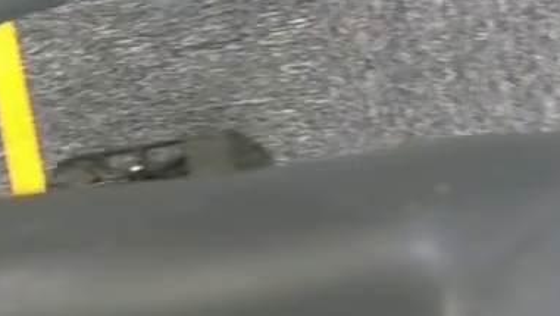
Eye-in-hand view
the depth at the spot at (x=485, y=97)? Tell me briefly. I'd estimate 34.5 cm.
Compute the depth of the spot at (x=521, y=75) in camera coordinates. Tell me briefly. About 34.3 cm from the camera.
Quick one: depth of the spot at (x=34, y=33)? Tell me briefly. I'd estimate 35.8 cm.
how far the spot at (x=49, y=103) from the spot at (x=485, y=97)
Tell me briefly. Looks like 24.6 cm.
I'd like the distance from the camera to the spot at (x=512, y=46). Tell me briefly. Approximately 34.2 cm.
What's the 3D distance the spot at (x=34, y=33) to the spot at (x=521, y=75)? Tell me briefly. Approximately 27.4 cm.
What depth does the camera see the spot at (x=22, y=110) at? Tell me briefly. Looks like 36.5 cm.
